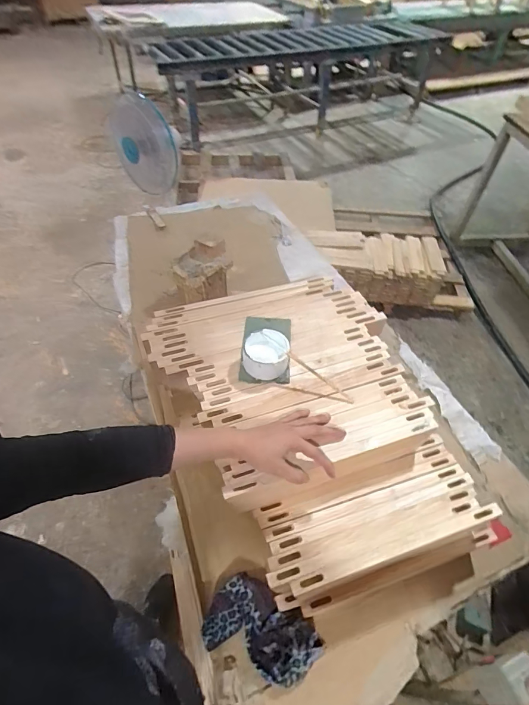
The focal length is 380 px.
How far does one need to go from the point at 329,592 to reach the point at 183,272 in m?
0.81

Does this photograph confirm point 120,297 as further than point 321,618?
Yes

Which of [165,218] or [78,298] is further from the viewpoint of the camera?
[78,298]

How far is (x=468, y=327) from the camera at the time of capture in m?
2.17

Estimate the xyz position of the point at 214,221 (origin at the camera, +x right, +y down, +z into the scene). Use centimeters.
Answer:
(-20.6, -53.8, 155.1)

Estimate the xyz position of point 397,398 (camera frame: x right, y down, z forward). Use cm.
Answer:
(23.8, 8.2, 67.6)

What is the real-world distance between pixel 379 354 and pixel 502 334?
6.296 feet

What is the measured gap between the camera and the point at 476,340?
2108mm

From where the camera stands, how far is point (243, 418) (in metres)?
0.64

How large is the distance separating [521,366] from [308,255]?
1.56 metres

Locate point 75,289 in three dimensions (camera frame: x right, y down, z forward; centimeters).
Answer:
(-122.5, -41.1, 245.0)

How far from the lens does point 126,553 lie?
1428 mm

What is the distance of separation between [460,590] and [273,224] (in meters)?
1.30

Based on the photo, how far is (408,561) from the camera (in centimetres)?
64.9

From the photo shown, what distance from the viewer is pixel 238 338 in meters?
0.74

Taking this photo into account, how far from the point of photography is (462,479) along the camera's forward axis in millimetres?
666

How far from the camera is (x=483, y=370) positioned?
6.518 ft

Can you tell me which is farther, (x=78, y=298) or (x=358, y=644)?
(x=78, y=298)

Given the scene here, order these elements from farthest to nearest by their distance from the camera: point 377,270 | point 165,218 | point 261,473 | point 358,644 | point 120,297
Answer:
point 377,270, point 165,218, point 120,297, point 358,644, point 261,473

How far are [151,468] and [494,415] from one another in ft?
5.96

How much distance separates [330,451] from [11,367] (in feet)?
6.66

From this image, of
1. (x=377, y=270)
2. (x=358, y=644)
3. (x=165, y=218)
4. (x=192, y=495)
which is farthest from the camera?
(x=377, y=270)

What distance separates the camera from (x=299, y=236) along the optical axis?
1.41 metres
